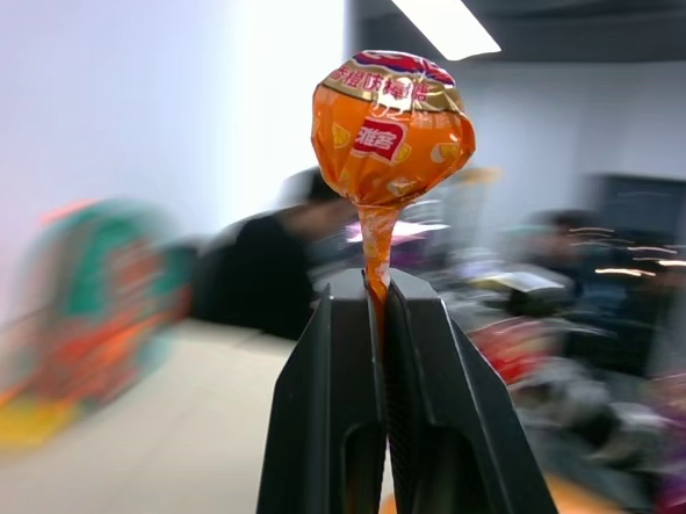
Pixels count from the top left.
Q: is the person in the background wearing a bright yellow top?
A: no, the person's top is black.
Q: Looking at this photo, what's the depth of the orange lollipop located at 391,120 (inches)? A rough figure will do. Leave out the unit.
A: 3
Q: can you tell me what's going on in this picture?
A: a gripper is holding up a wrapped lollipop by its stick in a room with a blurry, cluttered background.
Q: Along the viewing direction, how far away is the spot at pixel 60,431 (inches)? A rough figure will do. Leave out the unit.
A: 16
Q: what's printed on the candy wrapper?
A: chinese characters and small fruit pictures
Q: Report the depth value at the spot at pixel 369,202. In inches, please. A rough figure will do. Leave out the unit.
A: 4
